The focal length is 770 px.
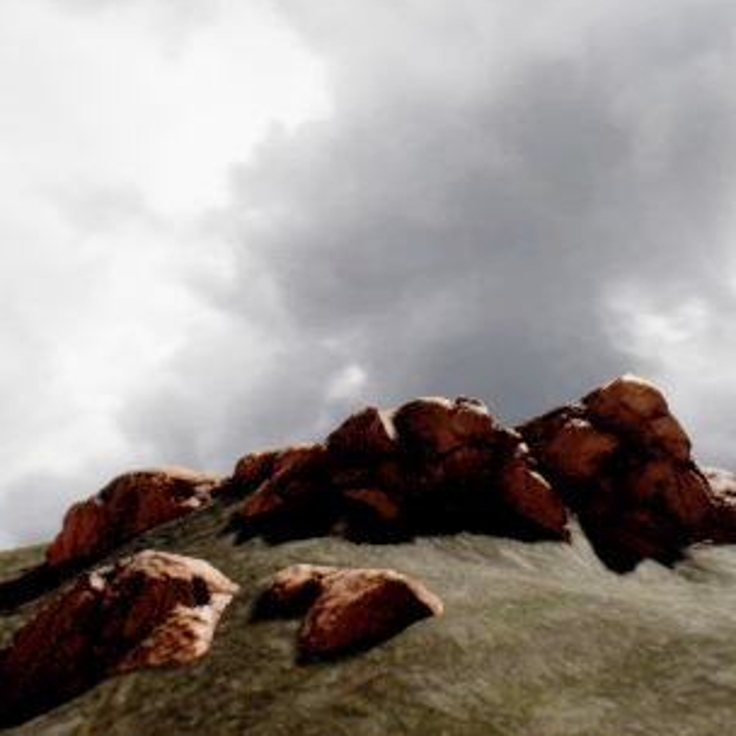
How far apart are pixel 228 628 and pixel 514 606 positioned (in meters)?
6.79

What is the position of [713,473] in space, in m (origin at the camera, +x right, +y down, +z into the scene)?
(17.00, 5.21, 37.25)

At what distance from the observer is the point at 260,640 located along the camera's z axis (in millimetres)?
18612

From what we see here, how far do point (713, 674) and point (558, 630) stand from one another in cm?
324

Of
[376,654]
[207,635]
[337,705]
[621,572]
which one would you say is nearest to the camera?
[337,705]

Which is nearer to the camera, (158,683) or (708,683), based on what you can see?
(708,683)

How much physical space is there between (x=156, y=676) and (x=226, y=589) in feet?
11.5

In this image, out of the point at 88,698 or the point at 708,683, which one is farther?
the point at 88,698

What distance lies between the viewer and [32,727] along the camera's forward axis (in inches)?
727

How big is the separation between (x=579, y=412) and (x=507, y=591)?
61.4 feet

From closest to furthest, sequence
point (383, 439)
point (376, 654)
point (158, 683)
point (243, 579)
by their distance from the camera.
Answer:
1. point (376, 654)
2. point (158, 683)
3. point (243, 579)
4. point (383, 439)

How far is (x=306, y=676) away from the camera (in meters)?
16.3

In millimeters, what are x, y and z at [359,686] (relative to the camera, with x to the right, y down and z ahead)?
(-19, 5843, 15395)

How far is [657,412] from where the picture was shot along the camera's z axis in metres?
34.8

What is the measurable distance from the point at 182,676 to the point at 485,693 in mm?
6996

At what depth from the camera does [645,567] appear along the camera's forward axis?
90.7 feet

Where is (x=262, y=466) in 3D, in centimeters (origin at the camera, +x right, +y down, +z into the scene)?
(-409, 399, 3349)

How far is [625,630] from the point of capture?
1734 centimetres

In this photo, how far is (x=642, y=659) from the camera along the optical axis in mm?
16104

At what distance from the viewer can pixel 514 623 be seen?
17.5m

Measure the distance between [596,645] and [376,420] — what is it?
14.1m

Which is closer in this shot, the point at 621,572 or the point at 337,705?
the point at 337,705

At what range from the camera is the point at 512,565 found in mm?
24135
